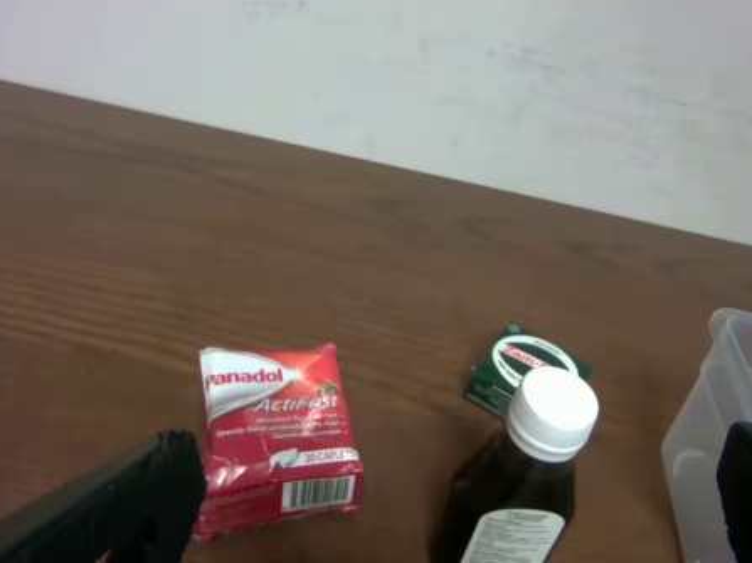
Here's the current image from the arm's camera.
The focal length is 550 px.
Estimate how far the small green box at 520,352 sits to the left or right of the gripper tips.
Close to 4.6 cm to the right.
How far forward must the end effector still travel before its fingertips come level with the small green box at 520,352?
21.7 cm ahead.
How far is the fingertip position from the white cap at 554,402?
Roughly 10.8 cm.
